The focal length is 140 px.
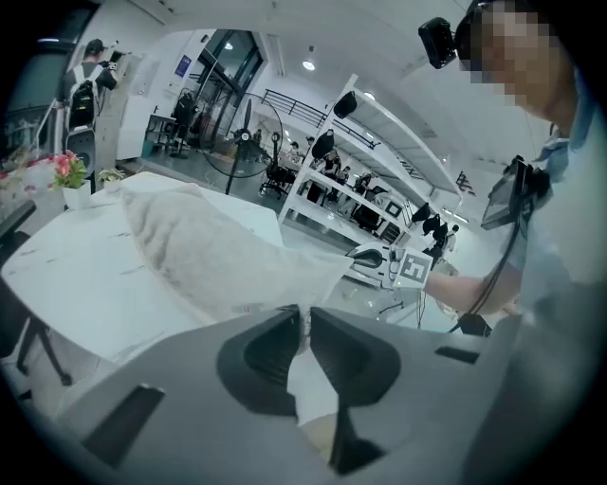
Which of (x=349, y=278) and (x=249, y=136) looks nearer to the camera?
(x=249, y=136)

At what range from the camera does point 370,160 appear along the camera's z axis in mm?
1360

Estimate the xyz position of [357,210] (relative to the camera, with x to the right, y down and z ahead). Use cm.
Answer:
(106.4, -56.3, 266.1)

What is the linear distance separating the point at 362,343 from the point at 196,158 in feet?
13.43

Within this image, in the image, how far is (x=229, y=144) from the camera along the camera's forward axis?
3.477ft

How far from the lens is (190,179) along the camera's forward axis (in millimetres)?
1673

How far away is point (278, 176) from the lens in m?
2.55

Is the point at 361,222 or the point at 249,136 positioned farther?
the point at 361,222

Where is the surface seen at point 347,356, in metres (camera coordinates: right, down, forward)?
(0.026, 0.069, 0.068)

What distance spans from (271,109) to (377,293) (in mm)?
2667

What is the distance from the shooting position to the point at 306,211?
1.40 meters

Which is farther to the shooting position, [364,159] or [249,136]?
[364,159]

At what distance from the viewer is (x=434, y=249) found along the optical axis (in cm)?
162.7

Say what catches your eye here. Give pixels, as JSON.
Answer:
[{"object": "towel", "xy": [199, 251]}]

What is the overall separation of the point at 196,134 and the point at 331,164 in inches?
159.09

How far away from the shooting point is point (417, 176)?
4.69m

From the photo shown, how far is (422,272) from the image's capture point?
0.759 feet

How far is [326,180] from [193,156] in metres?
3.46
